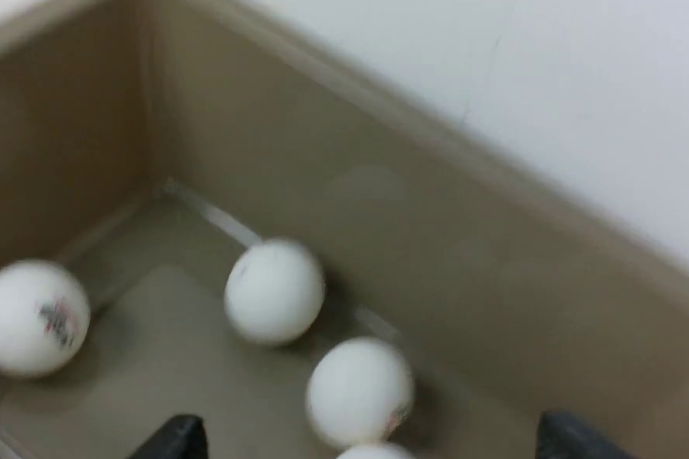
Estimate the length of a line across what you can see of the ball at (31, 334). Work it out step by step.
Physical size: about 4.4 cm
Edge pixels: (31, 260), (31, 377)
Size in pixels = 377 - 260 = 117 px
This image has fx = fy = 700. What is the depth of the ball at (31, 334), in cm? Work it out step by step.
Distance from the camera = focal length * physical size / size in pixels = 700 * 4.4 / 117 = 26.3 cm
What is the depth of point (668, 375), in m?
0.25
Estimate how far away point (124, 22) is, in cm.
28.7
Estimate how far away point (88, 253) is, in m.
0.32
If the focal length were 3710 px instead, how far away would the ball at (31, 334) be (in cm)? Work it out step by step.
Distance from the camera = focal length * physical size / size in pixels = 3710 * 4.4 / 117 = 139.5 cm
